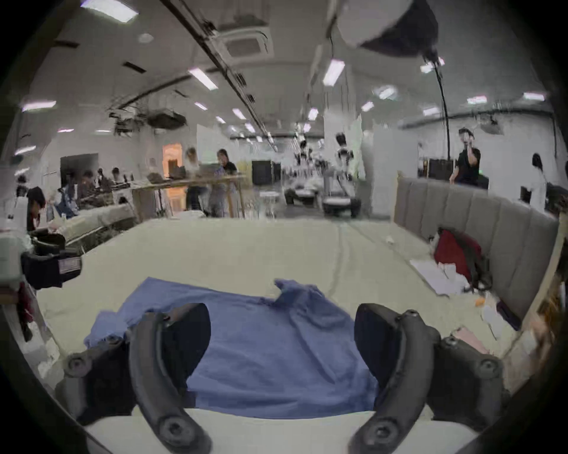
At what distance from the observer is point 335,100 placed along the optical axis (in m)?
4.734

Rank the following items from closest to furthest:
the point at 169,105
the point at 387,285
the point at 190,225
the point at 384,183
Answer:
the point at 387,285
the point at 190,225
the point at 384,183
the point at 169,105

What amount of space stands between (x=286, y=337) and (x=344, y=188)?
10.035ft

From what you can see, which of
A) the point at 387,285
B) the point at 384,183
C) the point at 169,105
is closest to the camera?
the point at 387,285

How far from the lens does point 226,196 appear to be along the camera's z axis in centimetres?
270.7

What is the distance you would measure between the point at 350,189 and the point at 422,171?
262.8 centimetres

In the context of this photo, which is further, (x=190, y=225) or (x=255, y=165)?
(x=255, y=165)

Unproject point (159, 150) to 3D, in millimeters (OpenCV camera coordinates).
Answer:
(-5561, -3463, 5686)

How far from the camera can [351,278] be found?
1.670 feet

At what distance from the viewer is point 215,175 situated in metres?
2.047

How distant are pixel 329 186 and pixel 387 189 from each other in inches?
59.56

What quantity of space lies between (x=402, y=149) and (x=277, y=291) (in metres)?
3.451

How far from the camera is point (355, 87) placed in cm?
473.4

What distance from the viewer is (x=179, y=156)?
5894 millimetres

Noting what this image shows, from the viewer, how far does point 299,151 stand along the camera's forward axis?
3.594m

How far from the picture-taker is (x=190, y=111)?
548.8 cm

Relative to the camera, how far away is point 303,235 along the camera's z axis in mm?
872

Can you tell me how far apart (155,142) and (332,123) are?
7.542 meters

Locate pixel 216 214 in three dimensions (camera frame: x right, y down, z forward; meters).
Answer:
(-1.109, -0.204, 2.604)

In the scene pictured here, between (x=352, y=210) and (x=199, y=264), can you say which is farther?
(x=352, y=210)

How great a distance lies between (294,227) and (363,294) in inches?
24.32

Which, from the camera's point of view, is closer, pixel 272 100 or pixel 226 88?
pixel 226 88

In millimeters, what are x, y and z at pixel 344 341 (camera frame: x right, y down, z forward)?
(127, 241, 287)
